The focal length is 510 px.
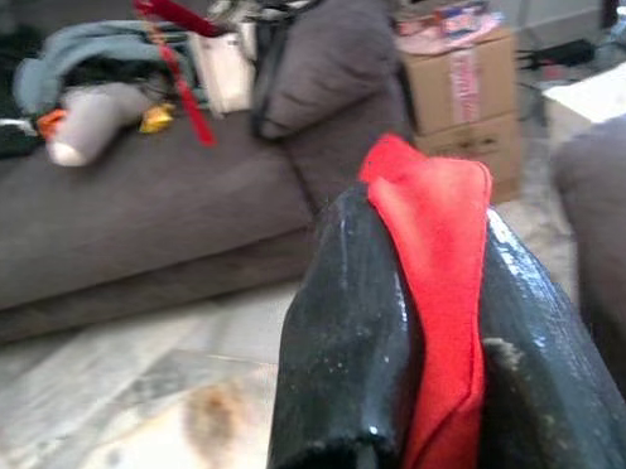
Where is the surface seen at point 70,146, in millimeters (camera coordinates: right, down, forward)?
(-429, -156, 929)

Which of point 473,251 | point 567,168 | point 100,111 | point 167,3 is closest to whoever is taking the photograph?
point 473,251

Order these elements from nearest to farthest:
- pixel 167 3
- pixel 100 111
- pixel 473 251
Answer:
pixel 473 251, pixel 167 3, pixel 100 111

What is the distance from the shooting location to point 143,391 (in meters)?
1.122

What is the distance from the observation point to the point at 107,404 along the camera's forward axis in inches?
44.40

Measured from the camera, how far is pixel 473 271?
5.9 centimetres

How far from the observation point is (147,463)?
99.3 cm

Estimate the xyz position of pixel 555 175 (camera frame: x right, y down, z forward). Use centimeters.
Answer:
(23.4, -5.7, 47.8)

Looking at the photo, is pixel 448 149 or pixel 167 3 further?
pixel 448 149

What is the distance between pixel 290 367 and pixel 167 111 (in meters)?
1.075

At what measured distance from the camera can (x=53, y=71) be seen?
1084 mm

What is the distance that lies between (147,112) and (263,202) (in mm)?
322

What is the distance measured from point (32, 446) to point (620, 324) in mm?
1152

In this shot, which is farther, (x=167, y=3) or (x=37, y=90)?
(x=37, y=90)

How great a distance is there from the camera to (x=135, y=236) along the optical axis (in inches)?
39.42

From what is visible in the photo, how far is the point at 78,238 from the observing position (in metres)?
1.011

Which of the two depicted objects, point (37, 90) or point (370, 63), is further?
point (37, 90)

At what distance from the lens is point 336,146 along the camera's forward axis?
3.014ft

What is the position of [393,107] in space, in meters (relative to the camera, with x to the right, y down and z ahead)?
(0.140, -0.223, 0.886)

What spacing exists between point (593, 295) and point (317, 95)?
0.550 meters

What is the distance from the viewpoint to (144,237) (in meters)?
1.001

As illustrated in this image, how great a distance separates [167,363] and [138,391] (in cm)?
7.8

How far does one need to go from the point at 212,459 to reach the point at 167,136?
0.611m
